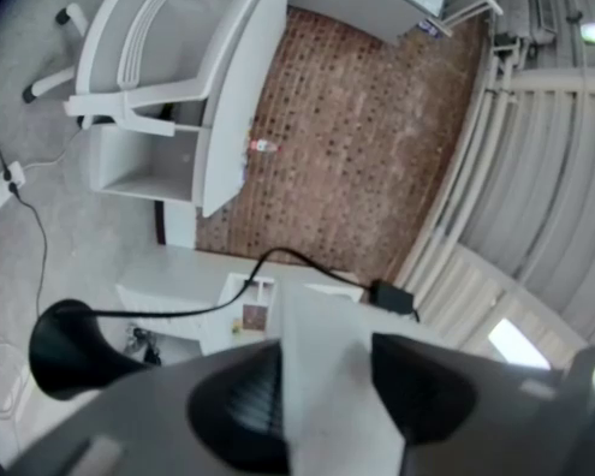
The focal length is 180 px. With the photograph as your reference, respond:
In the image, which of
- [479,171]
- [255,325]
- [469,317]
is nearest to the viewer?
[479,171]

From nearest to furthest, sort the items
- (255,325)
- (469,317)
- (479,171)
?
(479,171) → (469,317) → (255,325)

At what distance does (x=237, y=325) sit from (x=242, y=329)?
12.4 cm

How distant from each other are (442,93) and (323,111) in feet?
3.74

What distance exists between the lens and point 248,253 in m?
1.65

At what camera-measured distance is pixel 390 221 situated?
158.5 cm

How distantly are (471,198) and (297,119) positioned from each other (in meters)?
1.52

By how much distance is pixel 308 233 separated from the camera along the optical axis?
1597 millimetres

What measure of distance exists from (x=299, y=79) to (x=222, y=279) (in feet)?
5.05

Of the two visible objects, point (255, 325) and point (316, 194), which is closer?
point (316, 194)

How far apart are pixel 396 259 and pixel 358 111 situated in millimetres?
1497

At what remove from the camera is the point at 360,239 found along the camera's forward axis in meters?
1.65

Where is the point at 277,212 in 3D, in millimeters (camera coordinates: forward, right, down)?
(1501, -170, -213)

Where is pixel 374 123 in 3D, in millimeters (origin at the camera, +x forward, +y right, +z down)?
(1210, 570, -919)

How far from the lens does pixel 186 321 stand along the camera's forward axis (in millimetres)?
1147

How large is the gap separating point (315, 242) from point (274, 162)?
2.484 ft

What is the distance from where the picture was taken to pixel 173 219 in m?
1.44

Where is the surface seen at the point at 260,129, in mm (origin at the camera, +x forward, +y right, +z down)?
(1225, -288, -785)

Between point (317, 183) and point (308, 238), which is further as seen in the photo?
point (308, 238)

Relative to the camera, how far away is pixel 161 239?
4.883 ft

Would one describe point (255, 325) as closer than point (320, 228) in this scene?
No

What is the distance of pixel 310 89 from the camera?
43.68 inches

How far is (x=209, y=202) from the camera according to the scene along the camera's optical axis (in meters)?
0.75
